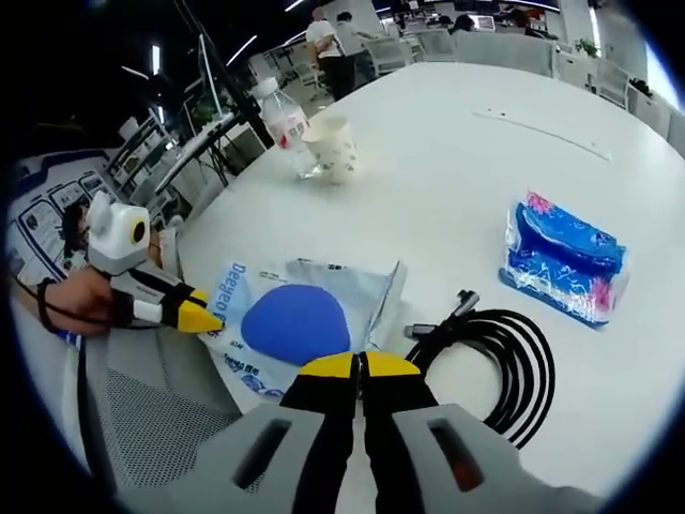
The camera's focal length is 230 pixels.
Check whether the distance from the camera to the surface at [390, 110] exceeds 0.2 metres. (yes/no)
yes
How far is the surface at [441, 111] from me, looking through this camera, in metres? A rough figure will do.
roughly 0.37 metres
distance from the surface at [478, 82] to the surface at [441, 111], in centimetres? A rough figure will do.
roughly 28 centimetres
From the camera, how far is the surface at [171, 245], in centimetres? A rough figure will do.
roughly 77 centimetres
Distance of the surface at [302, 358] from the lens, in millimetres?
roughly 164 millimetres
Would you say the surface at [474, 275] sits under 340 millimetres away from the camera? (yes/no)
yes
